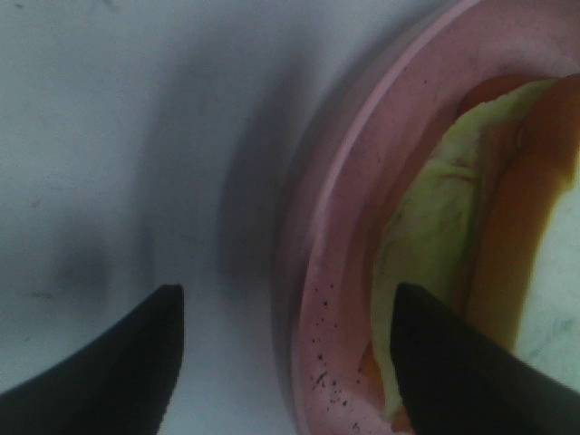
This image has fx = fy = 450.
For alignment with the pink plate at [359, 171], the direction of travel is right.
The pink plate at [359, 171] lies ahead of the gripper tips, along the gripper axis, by 5 centimeters.
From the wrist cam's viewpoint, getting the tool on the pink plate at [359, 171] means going up.
